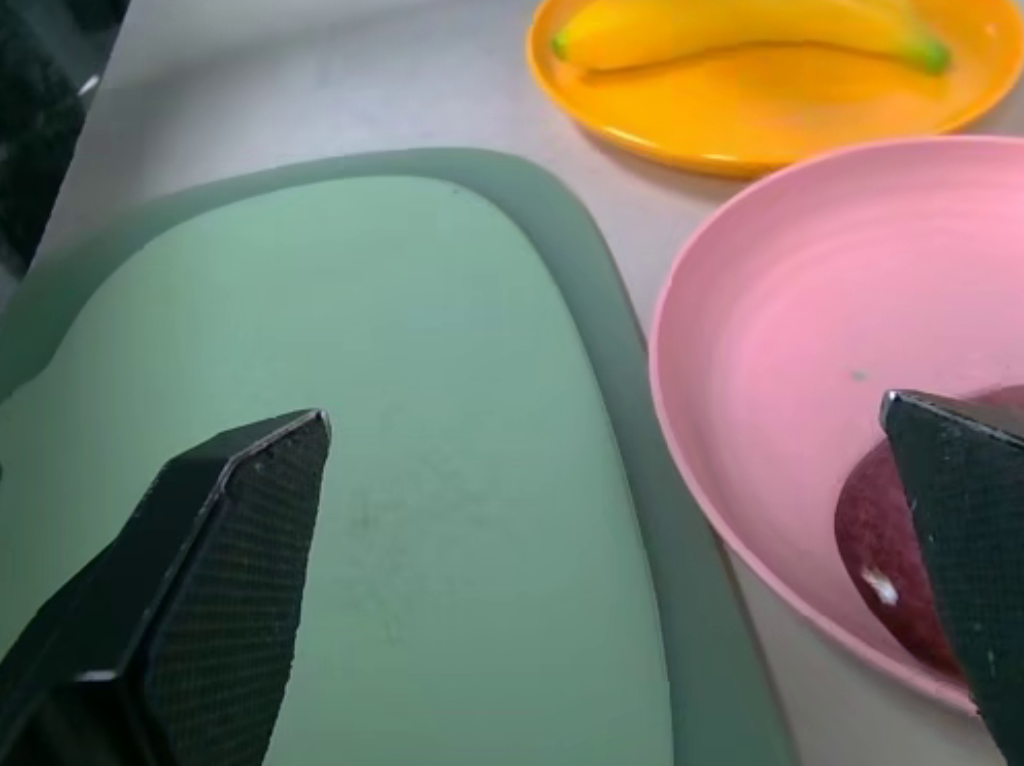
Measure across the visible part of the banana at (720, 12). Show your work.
Physical size ~ 14.7 cm
Edges: (580, 11), (918, 15)
Size in pixels = sqrt((918 - 580)**2 + (15 - 11)**2) = 338 px
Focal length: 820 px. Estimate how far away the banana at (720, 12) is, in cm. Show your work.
Distance = focal length * physical size / size in pixels = 820 * 14.7 / 338 = 35.7 cm
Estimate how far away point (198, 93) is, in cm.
40.6
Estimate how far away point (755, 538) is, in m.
0.202
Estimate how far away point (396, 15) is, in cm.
43.6
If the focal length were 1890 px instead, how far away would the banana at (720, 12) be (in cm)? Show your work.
Distance = focal length * physical size / size in pixels = 1890 * 14.7 / 338 = 82.2 cm
